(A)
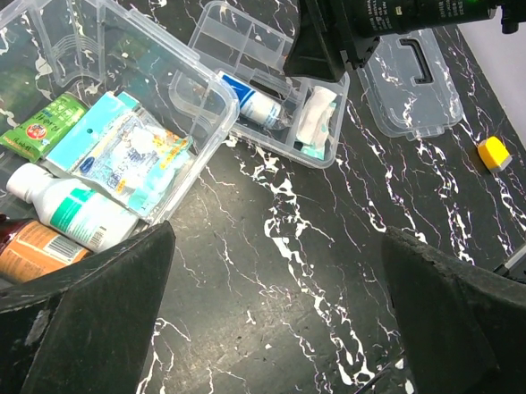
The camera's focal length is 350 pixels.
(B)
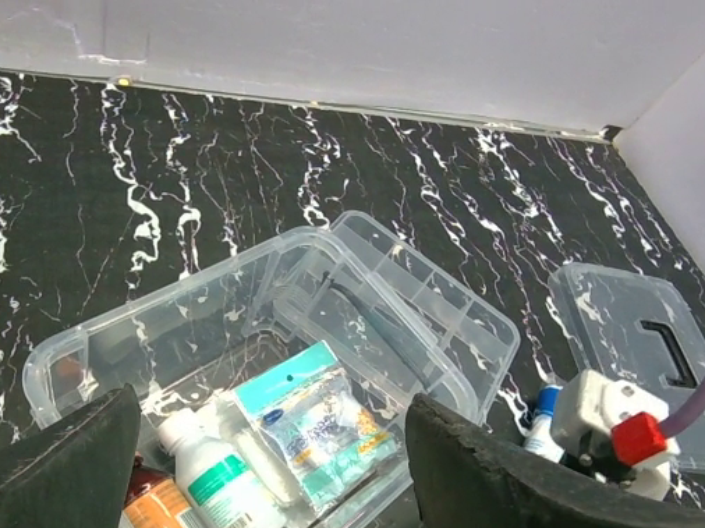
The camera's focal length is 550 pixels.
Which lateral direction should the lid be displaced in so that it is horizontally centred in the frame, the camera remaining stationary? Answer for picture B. right
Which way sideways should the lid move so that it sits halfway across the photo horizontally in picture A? right
